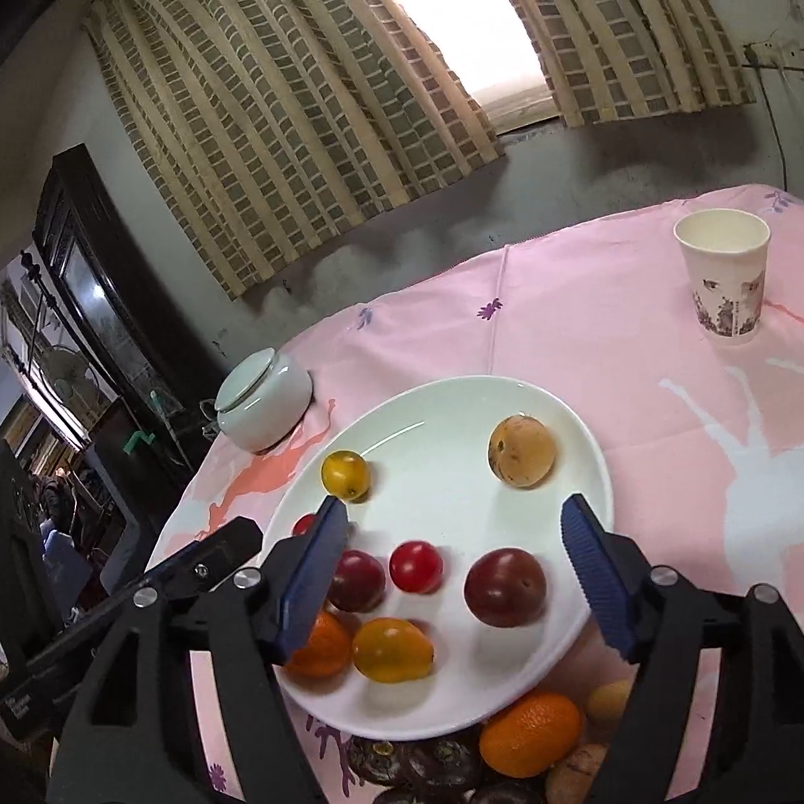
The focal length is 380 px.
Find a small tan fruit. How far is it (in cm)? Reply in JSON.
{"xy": [521, 444], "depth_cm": 21.3}
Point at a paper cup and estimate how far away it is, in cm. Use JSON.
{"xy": [717, 280], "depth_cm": 19.5}
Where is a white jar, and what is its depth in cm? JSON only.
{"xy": [263, 397], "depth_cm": 40.7}
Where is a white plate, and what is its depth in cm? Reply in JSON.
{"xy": [425, 442], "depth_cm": 29.9}
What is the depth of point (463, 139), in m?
0.69
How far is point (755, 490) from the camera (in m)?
0.16
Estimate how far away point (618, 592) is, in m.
0.07
